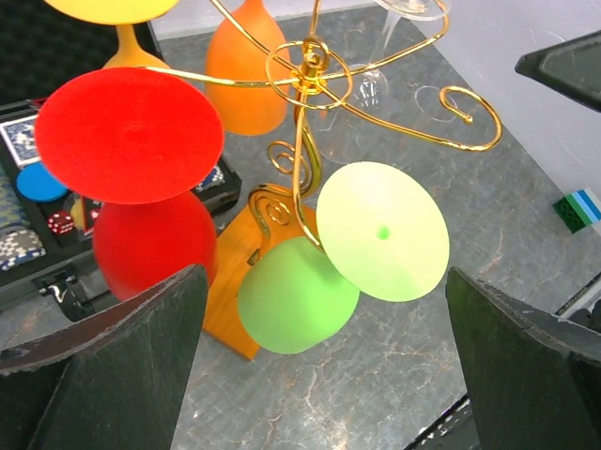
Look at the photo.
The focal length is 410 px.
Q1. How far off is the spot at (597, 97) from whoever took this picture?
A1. about 23.9 centimetres

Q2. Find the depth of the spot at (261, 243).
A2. about 50.1 centimetres

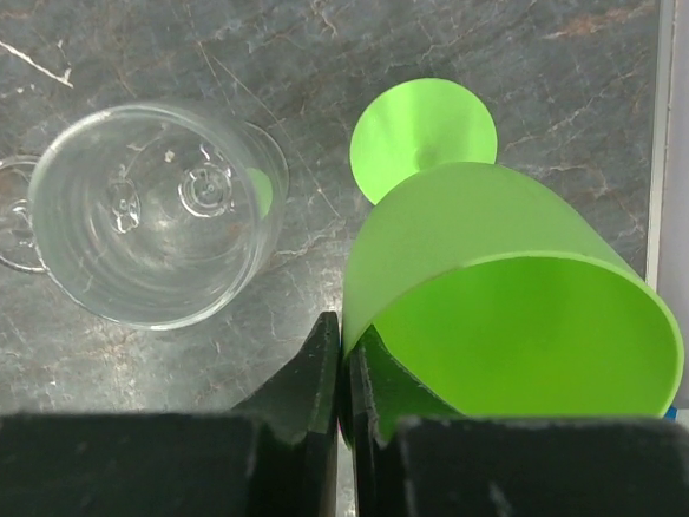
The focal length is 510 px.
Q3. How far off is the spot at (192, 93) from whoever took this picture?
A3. about 29.2 centimetres

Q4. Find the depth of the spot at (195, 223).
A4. about 30.7 centimetres

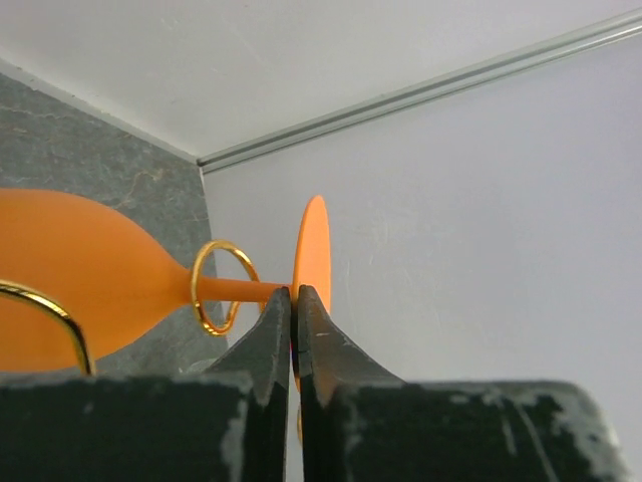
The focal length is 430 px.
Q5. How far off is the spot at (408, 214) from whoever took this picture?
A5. about 76.8 centimetres

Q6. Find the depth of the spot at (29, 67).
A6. about 51.2 centimetres

